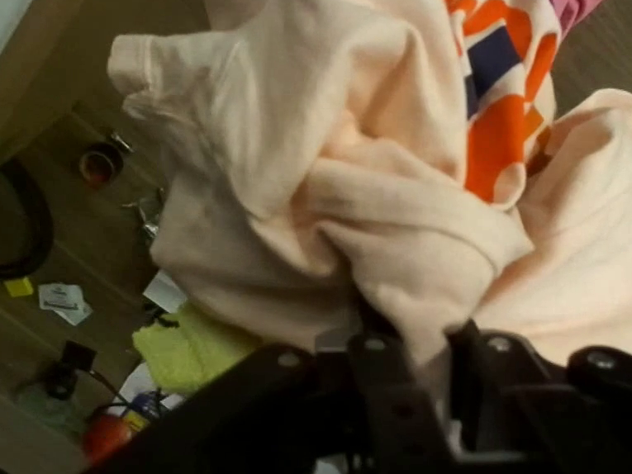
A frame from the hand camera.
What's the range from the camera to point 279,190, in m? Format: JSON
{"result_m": 0.146}
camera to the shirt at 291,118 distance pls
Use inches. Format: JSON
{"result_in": 5.7}
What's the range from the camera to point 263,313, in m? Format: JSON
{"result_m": 0.165}
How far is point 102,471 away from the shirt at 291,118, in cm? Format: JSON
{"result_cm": 8.8}
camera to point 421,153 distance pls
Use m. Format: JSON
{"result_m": 0.153}
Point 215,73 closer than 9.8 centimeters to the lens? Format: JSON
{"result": false}
